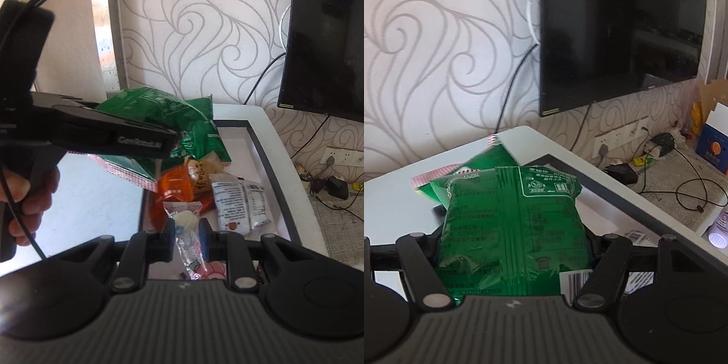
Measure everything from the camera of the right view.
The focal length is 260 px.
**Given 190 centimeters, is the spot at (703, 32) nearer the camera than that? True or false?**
true

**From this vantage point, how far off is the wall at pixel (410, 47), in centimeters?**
38.1

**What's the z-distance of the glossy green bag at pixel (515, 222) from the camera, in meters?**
0.105

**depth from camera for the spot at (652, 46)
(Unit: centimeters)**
69.4

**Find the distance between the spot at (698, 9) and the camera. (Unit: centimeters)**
77.6

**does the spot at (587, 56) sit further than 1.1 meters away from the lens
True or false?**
false

